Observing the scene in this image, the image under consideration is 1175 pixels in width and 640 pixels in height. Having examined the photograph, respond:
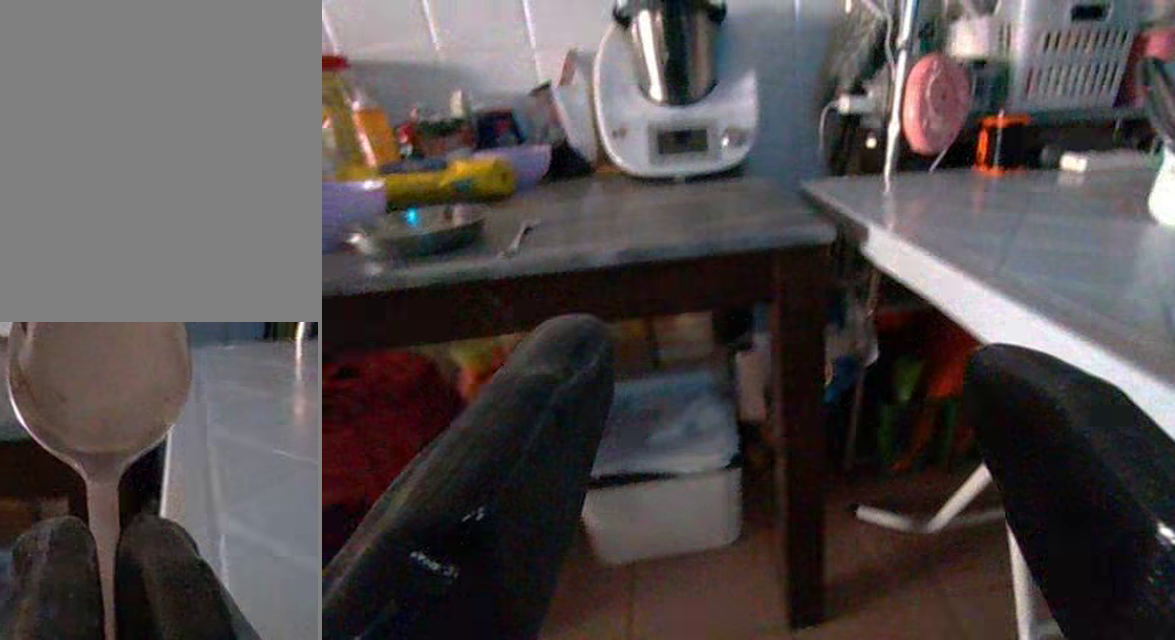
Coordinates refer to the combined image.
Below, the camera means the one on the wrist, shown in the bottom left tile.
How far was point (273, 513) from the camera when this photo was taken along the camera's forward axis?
0.997 feet

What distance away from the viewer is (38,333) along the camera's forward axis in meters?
0.119

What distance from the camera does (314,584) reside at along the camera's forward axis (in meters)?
0.239

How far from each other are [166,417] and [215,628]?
0.066 metres

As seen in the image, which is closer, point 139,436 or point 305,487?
point 139,436

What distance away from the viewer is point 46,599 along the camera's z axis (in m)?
0.067

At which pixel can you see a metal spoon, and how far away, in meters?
(97,337), 0.121 meters

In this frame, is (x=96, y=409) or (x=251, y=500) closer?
(x=96, y=409)

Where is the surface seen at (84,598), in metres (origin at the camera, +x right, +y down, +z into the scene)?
(-0.009, 0.015, 0.069)

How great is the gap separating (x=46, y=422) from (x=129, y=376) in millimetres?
21

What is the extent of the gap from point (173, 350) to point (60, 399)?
27 mm

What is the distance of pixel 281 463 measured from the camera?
1.213 feet

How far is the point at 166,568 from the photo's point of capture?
0.253 feet

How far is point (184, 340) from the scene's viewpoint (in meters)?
0.132

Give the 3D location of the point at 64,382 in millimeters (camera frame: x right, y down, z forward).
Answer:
(-20, -21, 120)

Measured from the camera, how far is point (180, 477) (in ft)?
1.158
